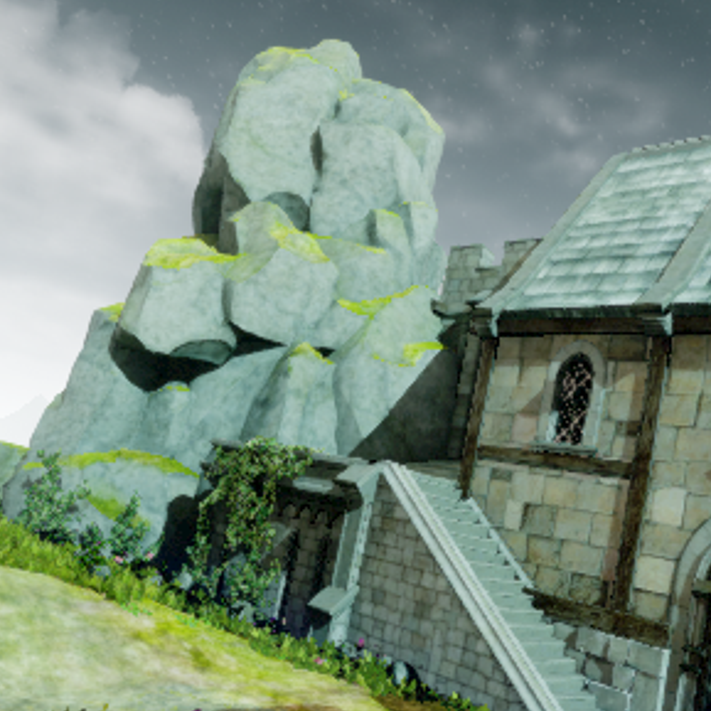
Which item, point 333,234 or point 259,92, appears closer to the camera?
point 333,234

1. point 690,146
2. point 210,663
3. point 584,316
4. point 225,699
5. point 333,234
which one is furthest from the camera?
point 333,234

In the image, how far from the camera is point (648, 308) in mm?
14490

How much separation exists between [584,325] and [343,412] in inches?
313

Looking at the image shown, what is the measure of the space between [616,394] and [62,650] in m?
10.7

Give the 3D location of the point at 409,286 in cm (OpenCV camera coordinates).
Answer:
(179, -215, 2545)

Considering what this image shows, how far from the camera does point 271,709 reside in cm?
1034

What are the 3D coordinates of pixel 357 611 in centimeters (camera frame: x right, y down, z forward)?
(7, 489, 1467)

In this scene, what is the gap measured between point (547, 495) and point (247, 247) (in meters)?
12.0

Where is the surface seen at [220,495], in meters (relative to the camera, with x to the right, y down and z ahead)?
(-3.13, 3.31, 18.34)

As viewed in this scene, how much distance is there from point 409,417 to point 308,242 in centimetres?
605

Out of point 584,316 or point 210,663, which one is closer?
point 210,663

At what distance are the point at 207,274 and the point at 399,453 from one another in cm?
723

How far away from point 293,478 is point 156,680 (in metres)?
6.65

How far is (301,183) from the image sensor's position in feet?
87.2

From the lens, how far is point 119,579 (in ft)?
45.4

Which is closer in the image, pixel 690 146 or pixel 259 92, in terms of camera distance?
pixel 690 146

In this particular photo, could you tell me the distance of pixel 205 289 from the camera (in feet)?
72.1

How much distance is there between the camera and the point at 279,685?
11.7 metres

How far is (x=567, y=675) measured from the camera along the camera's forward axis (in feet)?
43.9

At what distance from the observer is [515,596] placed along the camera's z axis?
14.5 metres

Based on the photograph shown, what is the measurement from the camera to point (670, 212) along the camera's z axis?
58.1 feet

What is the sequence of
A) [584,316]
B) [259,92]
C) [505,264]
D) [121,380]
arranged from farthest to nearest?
[259,92] → [505,264] → [121,380] → [584,316]
